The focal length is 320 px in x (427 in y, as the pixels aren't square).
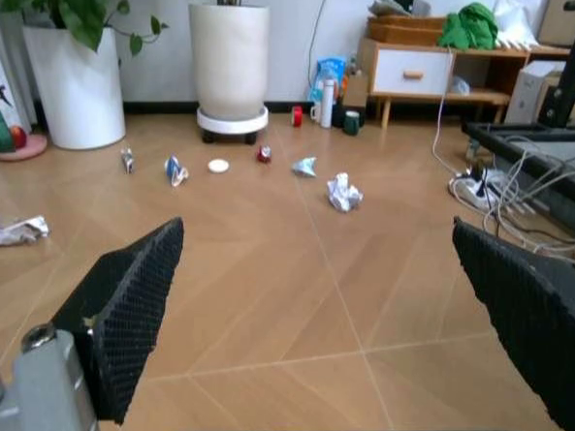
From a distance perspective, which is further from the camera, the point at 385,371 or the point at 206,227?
the point at 206,227

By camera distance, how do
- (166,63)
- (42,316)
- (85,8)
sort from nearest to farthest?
(42,316)
(85,8)
(166,63)

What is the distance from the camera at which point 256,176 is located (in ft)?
4.460

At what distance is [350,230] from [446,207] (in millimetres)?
452

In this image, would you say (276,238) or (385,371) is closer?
(385,371)

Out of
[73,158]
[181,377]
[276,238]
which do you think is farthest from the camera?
[73,158]

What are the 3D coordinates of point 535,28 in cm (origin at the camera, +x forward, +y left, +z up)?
(209.8, -166.5, 93.9)

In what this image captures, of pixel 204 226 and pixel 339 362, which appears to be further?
pixel 204 226

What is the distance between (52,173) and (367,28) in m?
1.785

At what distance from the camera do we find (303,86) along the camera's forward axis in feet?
6.703

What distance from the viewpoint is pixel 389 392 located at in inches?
25.62

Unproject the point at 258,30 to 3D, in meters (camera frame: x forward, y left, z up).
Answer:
(1.457, 0.134, 0.644)

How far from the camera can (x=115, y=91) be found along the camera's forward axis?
1.531m

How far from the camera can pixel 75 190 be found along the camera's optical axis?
1.200m

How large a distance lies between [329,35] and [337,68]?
0.189 metres

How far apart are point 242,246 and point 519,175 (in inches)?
45.52

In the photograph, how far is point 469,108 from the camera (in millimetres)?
2190

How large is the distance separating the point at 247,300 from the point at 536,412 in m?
0.661

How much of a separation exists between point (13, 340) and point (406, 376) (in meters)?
0.884

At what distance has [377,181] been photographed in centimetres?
138.7

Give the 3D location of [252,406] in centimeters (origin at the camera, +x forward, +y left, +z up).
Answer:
(61.3, 6.9, -28.5)

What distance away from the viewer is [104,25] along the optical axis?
4.631ft

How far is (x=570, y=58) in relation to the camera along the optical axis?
4.813ft
